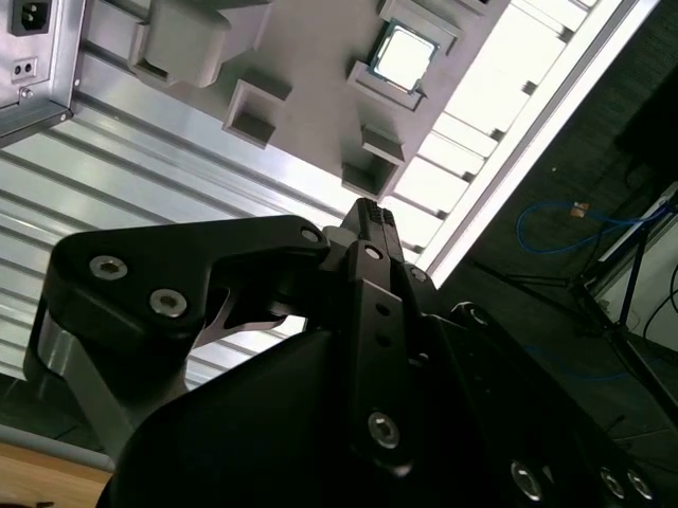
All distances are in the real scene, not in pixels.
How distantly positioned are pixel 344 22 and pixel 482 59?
0.103 metres

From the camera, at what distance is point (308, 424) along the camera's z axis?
68mm

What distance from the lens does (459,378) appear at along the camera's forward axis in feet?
0.271

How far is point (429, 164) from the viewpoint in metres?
0.345

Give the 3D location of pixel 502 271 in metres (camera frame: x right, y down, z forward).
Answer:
(0.556, 0.067, 1.411)

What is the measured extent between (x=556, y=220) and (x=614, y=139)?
276 mm

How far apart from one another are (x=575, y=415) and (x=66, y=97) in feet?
1.237

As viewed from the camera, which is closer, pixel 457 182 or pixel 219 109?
pixel 219 109

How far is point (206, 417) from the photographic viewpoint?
6.0 centimetres

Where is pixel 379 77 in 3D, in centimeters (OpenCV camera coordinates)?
(2.9, -12.2, 29.3)

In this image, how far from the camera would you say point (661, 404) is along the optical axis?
0.928m

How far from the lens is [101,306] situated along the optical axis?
0.069 m

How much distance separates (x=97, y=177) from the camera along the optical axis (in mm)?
361

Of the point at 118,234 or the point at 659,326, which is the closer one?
the point at 118,234

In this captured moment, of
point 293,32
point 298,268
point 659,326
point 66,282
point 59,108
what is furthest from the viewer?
point 659,326

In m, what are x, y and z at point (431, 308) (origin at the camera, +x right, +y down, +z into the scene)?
(0.026, 0.016, 0.115)

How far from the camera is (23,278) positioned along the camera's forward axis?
0.422 metres

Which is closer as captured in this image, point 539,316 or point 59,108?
point 59,108

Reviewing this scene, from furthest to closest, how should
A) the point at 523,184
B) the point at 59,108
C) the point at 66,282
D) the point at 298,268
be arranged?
the point at 523,184 > the point at 59,108 > the point at 298,268 > the point at 66,282

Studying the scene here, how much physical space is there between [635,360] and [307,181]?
104.5cm

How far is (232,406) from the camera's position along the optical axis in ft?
0.210

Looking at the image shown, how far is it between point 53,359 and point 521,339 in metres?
1.660
